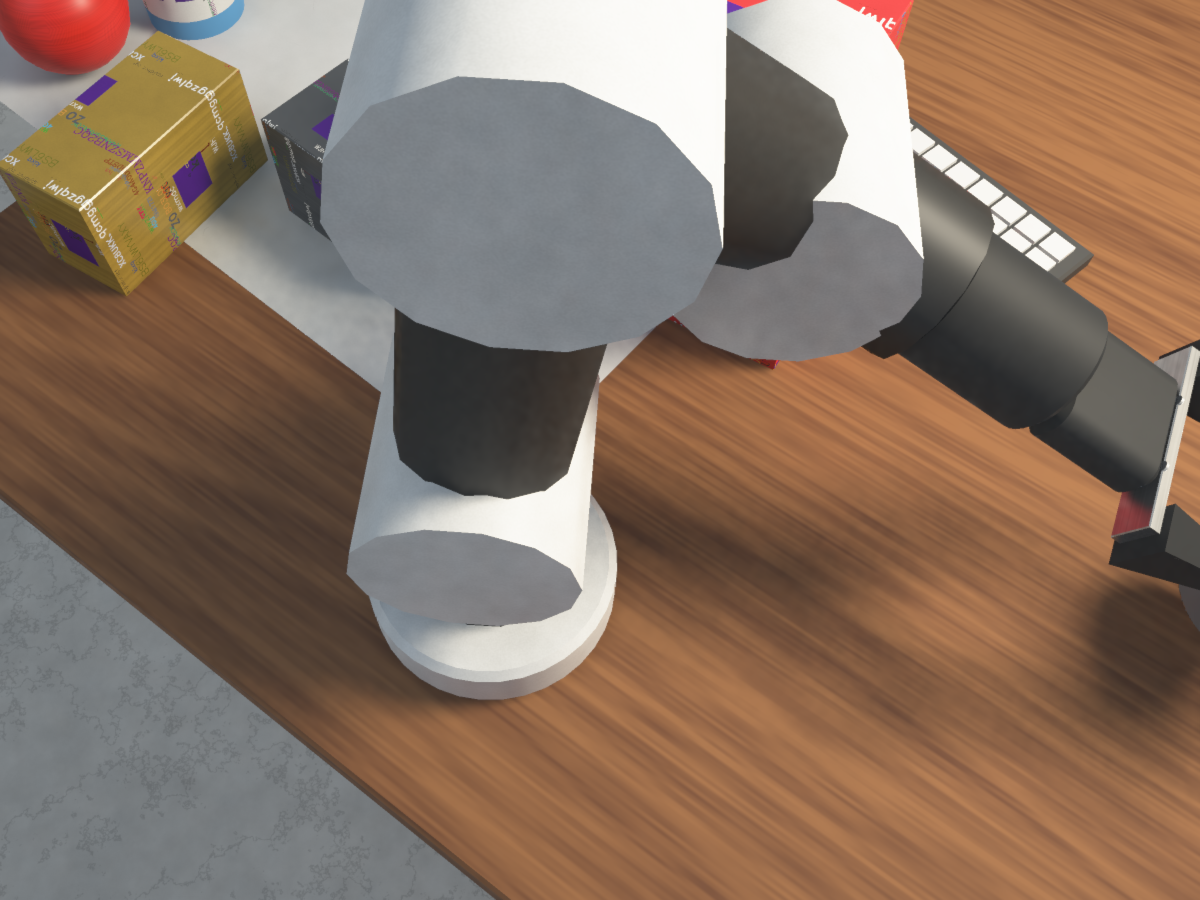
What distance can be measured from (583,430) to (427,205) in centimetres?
21.1

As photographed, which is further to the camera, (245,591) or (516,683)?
(245,591)

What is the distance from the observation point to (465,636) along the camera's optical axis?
522 millimetres

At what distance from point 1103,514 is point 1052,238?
0.18 meters

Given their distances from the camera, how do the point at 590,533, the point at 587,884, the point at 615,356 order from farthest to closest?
1. the point at 615,356
2. the point at 590,533
3. the point at 587,884

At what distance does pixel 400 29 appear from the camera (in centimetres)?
23.7

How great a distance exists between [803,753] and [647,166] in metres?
0.37

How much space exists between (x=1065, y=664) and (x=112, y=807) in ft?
4.07

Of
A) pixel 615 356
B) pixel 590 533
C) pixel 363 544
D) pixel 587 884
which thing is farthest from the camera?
pixel 615 356

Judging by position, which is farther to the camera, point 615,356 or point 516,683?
point 615,356

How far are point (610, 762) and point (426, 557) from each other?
16.8 cm

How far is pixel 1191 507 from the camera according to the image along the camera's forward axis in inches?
23.94

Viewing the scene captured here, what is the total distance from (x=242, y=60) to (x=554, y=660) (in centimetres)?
49.5

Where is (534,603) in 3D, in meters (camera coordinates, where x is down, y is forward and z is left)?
(0.063, 0.456, 0.027)

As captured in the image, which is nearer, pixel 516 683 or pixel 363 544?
pixel 363 544

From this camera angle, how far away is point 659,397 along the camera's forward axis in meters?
0.63

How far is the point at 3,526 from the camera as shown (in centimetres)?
158.4

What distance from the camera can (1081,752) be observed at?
0.54 metres

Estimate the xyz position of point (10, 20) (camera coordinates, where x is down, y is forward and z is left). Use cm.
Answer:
(-27.1, 69.7, 37.2)

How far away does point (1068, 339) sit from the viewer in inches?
16.76

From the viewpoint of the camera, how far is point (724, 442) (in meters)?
0.62

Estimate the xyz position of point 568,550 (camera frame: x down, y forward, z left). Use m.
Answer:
(0.039, 0.424, 0.012)

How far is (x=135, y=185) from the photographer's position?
0.62 meters
